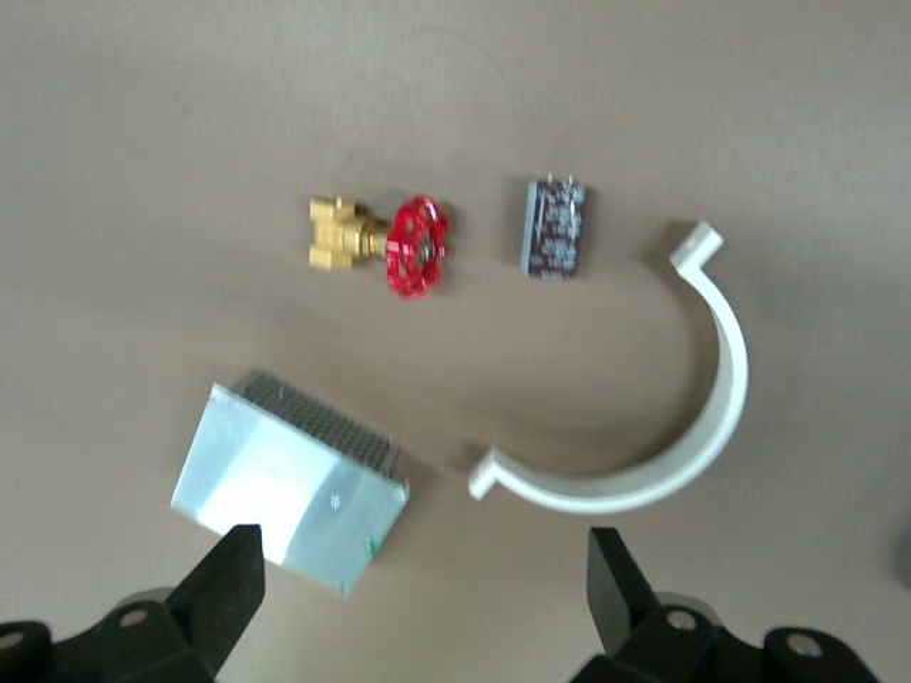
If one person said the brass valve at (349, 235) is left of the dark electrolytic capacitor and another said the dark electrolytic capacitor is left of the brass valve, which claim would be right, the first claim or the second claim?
the first claim
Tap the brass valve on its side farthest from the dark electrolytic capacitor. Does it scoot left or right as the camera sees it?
right
